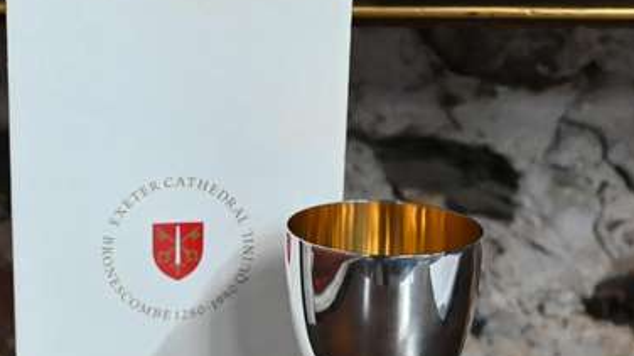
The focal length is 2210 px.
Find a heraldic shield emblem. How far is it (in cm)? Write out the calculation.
Location: (177, 247)
Opposite edges: (172, 279), (181, 221)
Apparent span = sqrt((181 - 172)^2 + (279 - 221)^2) = 59 px
Physical span ≈ 1.7 cm
Depth = focal length * physical span / apparent span = 2210 * 1.7 / 59 = 63.7 cm
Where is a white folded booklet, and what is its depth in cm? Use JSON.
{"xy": [169, 252], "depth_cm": 66.4}
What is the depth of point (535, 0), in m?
0.676
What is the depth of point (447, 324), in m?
0.627
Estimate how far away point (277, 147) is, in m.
0.666
